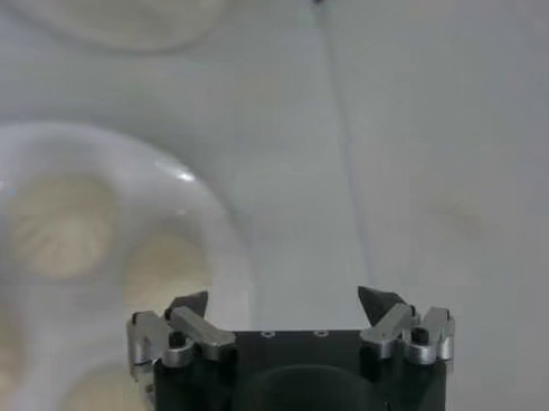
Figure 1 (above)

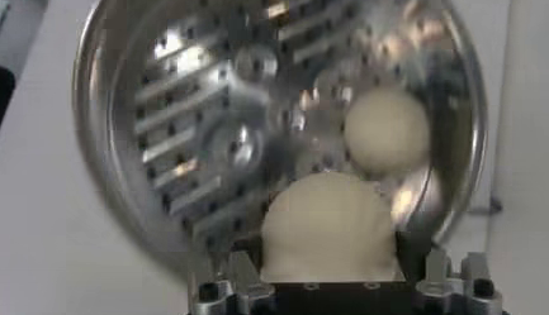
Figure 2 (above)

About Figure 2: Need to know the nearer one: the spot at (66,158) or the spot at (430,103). the spot at (430,103)
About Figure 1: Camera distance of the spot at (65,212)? 300 millimetres
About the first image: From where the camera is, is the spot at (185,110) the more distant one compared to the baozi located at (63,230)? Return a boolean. true
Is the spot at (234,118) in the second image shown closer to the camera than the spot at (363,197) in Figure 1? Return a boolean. true
